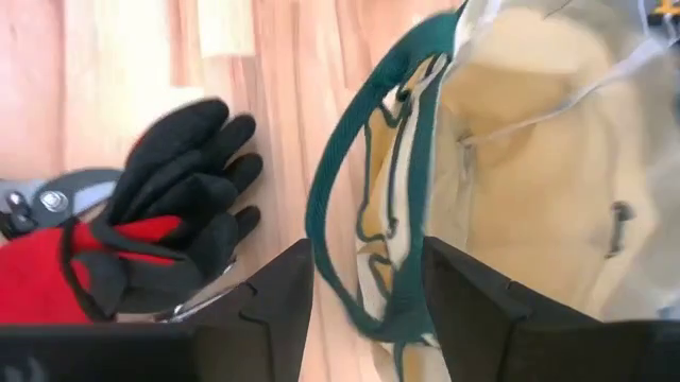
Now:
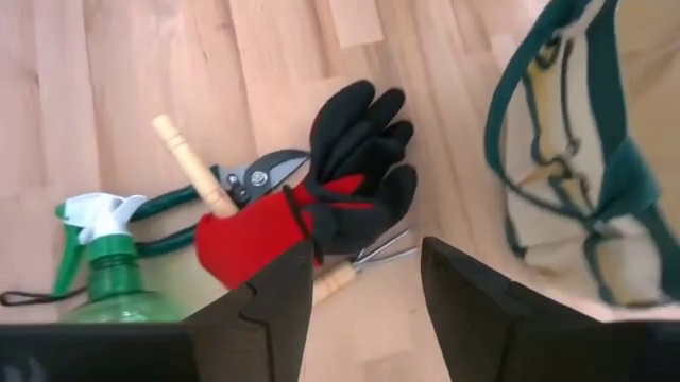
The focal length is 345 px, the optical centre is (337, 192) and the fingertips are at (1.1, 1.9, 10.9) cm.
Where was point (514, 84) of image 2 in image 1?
[353, 134]
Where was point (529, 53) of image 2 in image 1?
[369, 105]
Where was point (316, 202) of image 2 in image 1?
[100, 249]
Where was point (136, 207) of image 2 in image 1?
out of view
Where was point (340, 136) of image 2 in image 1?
[165, 163]
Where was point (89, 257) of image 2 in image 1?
out of view
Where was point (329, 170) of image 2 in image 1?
[137, 206]
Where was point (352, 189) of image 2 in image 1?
[156, 236]
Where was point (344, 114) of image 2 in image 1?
[182, 135]
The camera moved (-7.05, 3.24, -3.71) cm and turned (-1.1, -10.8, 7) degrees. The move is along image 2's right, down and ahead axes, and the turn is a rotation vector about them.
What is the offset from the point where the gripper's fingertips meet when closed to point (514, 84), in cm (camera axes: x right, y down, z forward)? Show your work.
Match in image 1: (353, 134)
Lens distortion: small
Corrected for the turn = (353, 134) rotated by (1.1, 10.8, -7) degrees = (412, 120)
Parallax in x = 412 − 514 = -102 px
Pixels from centre = 412 − 337 = 75 px
Depth = (focal length × move right − pixels from centre × move ahead) ÷ parallax = (345 × (-7.05) − 75 × (-3.71)) ÷ (-102) = (-2432.25 − (-278.25)) ÷ (-102) = -2154 ÷ (-102) = 21.1 cm
Right of the camera ≈ 11.0 cm
Down from the camera ≈ -6.7 cm
From the fingertips = (right, down, depth) − fingertips = (11.0, -6.7, 21.1) − (1.1, 1.9, 10.9) = (9.9, -8.6, 10.2) cm
Between the fingers? no
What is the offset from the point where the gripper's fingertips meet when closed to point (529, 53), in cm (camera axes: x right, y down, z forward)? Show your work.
Match in image 1: (369, 105)
Lens distortion: small
Corrected for the turn = (369, 105) rotated by (1.1, 10.8, -7) degrees = (425, 87)
Parallax in x = 425 − 529 = -104 px
Pixels from centre = 425 − 337 = 88 px
Depth = (focal length × move right − pixels from centre × move ahead) ÷ parallax = (345 × (-7.05) − 88 × (-3.71)) ÷ (-104) = (-2432.25 − (-326.48)) ÷ (-104) = -2105.77 ÷ (-104) = 20.2 cm
Right of the camera ≈ 11.4 cm
Down from the camera ≈ -8.3 cm
From the fingertips = (right, down, depth) − fingertips = (11.4, -8.3, 20.2) − (1.1, 1.9, 10.9) = (10.3, -10.2, 9.3) cm
Between the fingers? no
